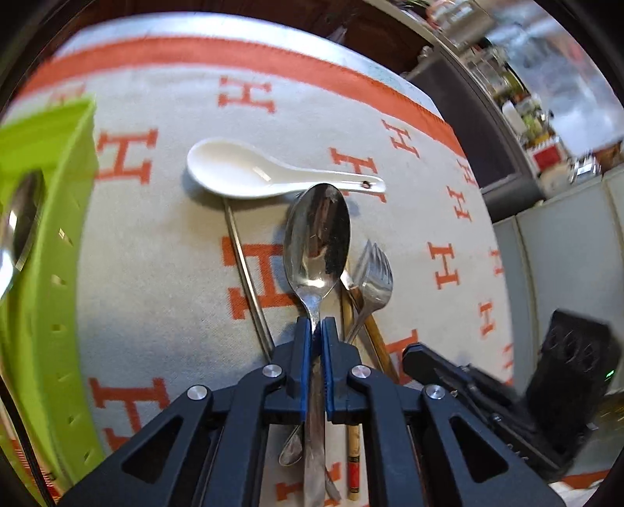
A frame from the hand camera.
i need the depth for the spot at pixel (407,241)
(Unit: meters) About 0.186 m.
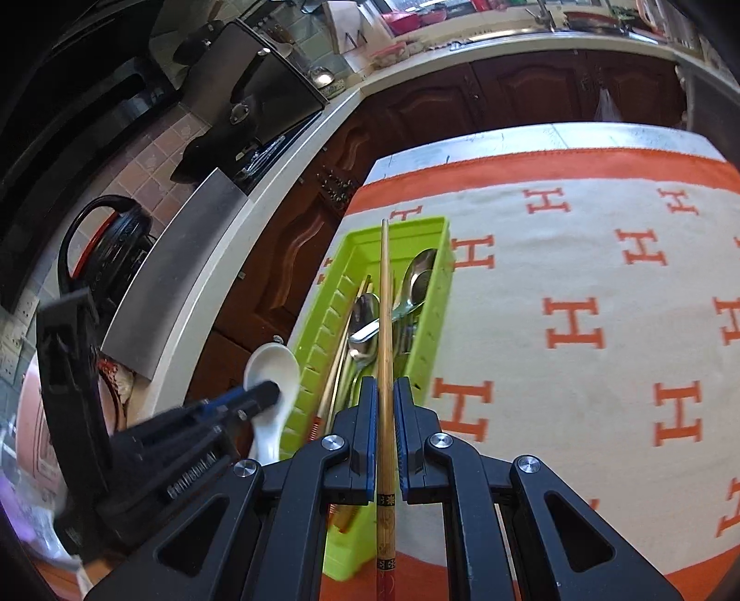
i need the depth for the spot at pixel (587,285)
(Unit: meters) About 0.191 m.
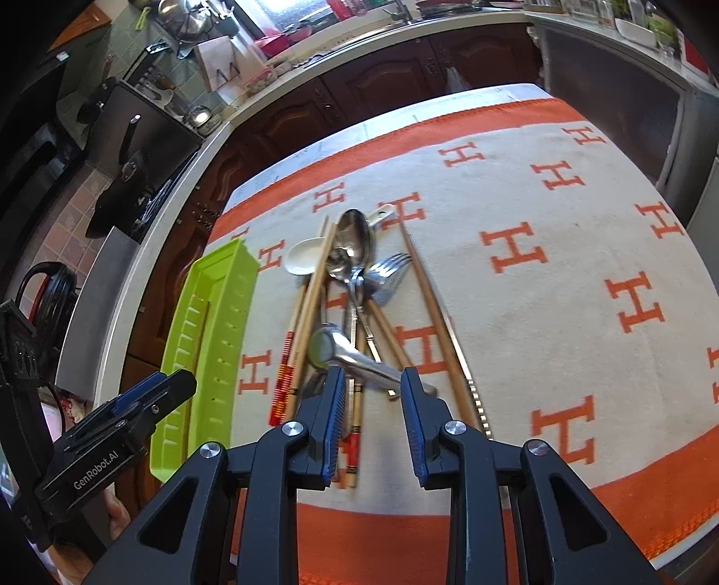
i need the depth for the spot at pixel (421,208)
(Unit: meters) About 0.262 m.
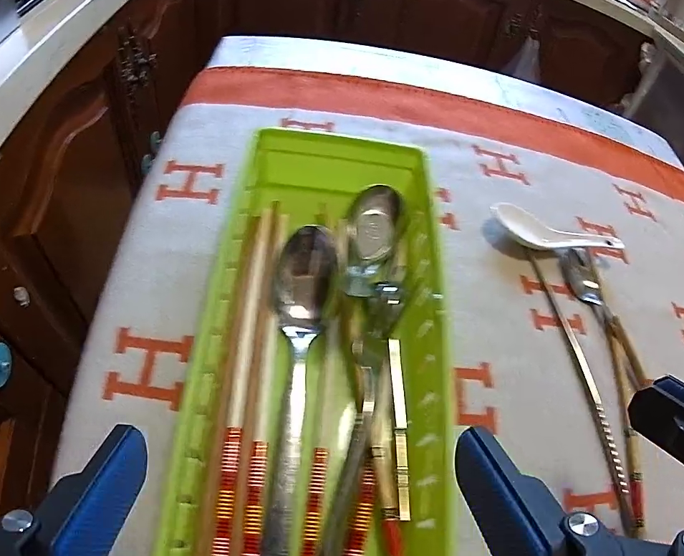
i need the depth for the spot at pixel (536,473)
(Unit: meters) About 0.217 m.
